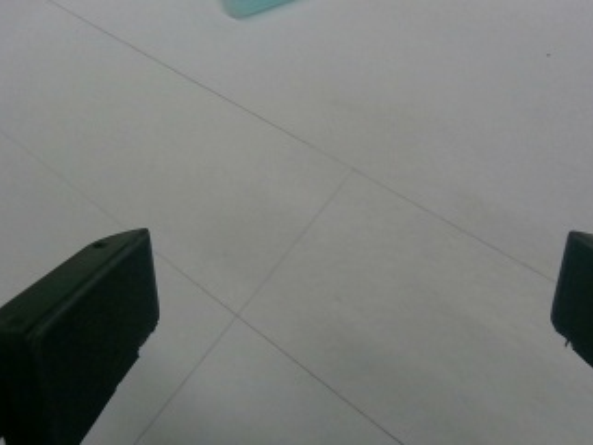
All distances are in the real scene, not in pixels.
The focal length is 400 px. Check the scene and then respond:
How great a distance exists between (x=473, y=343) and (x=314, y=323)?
6.7 cm

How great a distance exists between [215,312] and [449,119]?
6.07 inches

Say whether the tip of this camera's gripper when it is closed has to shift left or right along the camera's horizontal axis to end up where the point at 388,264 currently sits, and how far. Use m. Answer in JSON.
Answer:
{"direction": "right", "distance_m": 0.028}

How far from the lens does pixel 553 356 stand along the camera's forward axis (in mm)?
156

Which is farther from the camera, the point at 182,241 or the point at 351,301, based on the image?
the point at 182,241

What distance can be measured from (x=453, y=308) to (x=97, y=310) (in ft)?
0.468

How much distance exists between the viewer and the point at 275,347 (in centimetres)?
17.3

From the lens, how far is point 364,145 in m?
0.211

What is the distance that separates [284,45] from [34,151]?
0.525 ft

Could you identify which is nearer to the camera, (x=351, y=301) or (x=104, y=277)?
(x=104, y=277)

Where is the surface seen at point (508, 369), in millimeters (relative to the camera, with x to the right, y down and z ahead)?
(85, 59, 156)

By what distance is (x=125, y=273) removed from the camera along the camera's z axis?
0.265 feet

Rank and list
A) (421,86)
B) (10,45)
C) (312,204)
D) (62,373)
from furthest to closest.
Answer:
(10,45) > (421,86) > (312,204) > (62,373)

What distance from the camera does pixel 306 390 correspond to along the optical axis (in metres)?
0.164

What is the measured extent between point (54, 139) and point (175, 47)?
9.3 centimetres

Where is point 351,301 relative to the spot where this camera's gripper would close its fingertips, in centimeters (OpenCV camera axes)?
(1.0, 2.6, 6.5)

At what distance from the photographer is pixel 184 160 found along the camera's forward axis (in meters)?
0.221

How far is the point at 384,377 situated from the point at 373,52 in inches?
7.17

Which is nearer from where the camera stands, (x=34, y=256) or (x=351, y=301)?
(x=351, y=301)

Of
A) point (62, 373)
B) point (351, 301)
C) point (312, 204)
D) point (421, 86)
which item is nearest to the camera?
point (62, 373)

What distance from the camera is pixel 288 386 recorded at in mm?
165

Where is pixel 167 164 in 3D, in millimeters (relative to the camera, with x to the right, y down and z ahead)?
(-70, -32, 222)

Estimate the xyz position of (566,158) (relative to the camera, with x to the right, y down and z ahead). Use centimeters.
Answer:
(13.4, -3.2, 19.2)

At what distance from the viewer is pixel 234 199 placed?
0.679ft

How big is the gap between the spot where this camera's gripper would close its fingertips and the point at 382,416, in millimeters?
83

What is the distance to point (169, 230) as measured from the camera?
204mm

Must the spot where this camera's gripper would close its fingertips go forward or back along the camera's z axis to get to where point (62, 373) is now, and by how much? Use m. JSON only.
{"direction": "back", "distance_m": 0.048}
